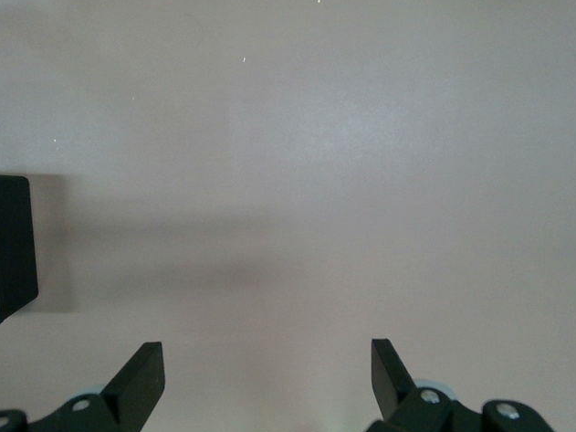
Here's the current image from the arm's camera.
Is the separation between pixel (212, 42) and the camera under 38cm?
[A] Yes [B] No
B
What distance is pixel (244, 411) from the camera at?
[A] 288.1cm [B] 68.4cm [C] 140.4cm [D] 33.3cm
B
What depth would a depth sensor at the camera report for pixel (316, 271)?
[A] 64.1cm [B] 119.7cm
A
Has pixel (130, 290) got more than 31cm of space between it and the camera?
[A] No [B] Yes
B
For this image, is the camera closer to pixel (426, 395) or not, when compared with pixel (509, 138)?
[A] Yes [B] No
A
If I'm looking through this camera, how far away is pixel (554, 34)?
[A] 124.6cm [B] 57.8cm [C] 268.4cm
B
